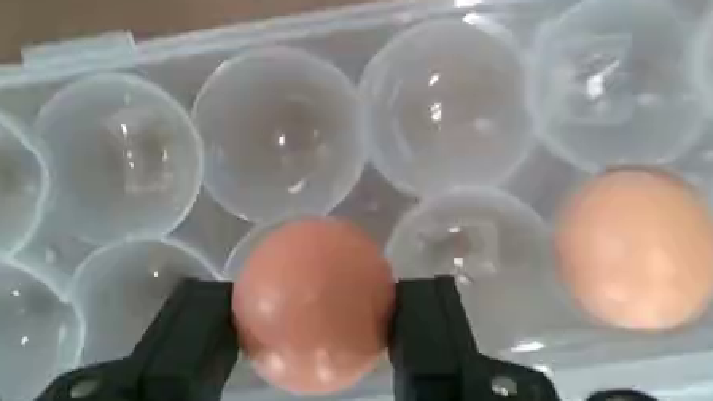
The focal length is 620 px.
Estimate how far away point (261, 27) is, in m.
0.196
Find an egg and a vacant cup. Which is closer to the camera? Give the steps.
Egg: pixel (314, 288), depth ≈ 12.2 cm
Vacant cup: pixel (123, 144), depth ≈ 18.9 cm
Depths: 12.2 < 18.9
Closer: egg
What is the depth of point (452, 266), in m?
0.191
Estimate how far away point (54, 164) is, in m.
0.182
